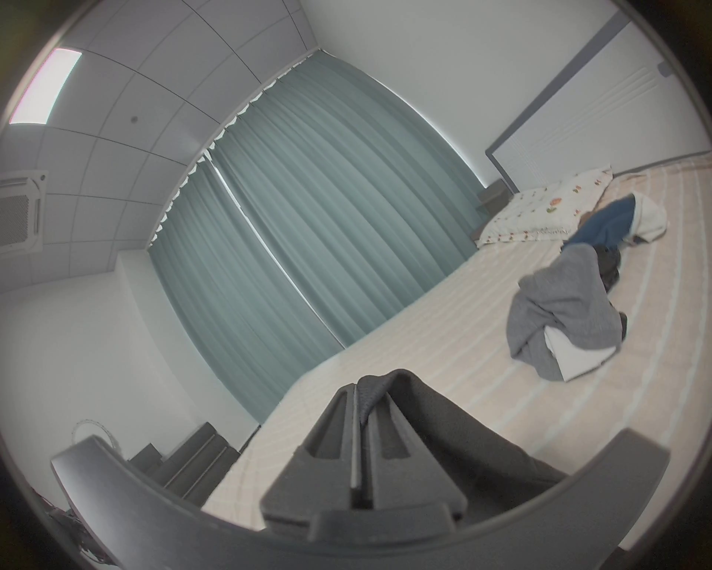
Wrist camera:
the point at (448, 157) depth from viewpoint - 1.25m
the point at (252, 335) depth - 1.71m
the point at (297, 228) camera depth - 1.50m
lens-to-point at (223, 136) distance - 1.48m
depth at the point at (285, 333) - 1.64m
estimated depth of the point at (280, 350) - 1.68m
